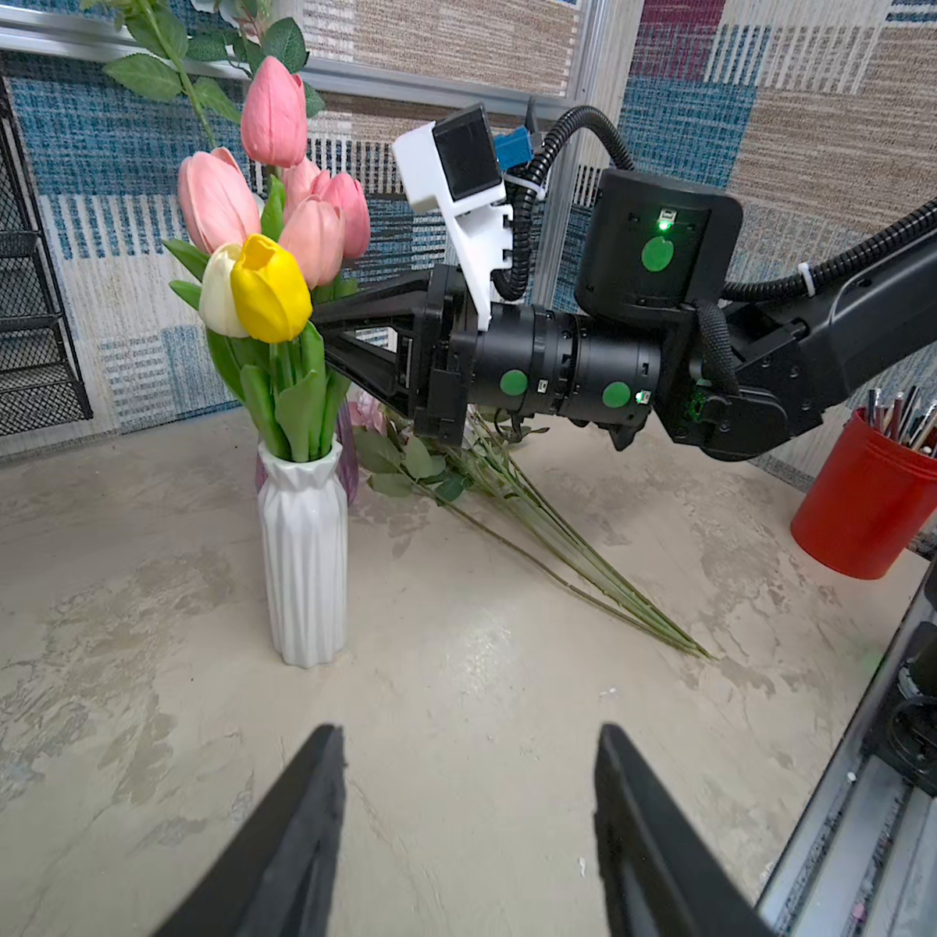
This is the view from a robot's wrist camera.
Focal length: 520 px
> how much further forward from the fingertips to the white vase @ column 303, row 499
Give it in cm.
22.8 centimeters
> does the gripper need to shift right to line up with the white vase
no
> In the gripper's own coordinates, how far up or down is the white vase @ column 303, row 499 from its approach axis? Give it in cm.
8.9 centimeters down
